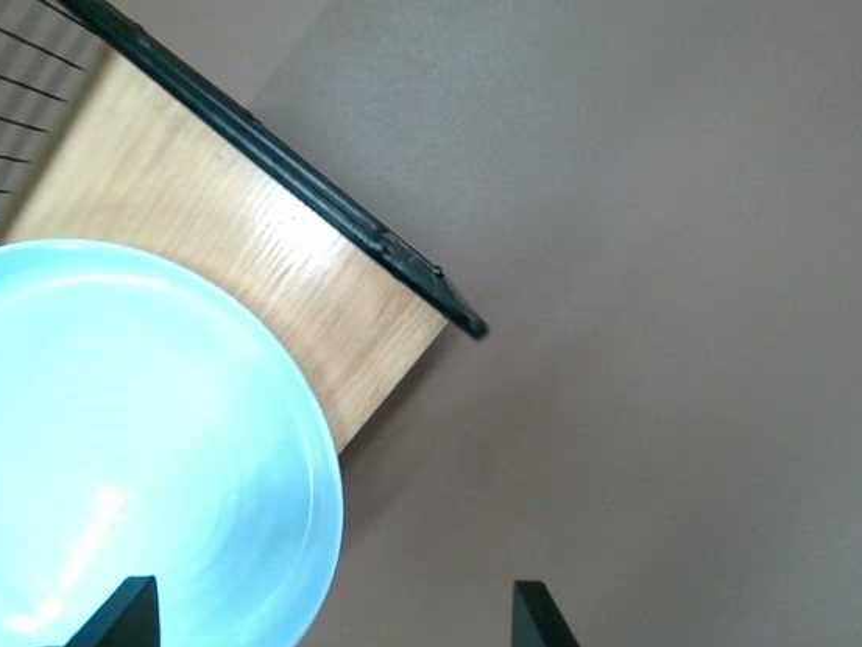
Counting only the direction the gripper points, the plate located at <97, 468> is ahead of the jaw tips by 74 millimetres.
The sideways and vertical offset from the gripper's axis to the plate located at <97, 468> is 99 millimetres to the left and 16 millimetres up.
